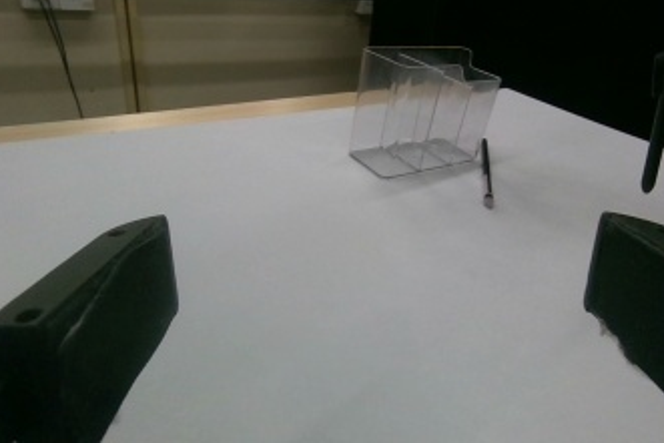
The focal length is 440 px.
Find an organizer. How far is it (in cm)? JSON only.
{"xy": [426, 97], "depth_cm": 36.1}
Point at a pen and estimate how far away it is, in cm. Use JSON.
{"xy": [486, 153], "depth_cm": 45.6}
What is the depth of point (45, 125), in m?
0.445
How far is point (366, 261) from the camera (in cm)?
28.5
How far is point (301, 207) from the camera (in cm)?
33.2
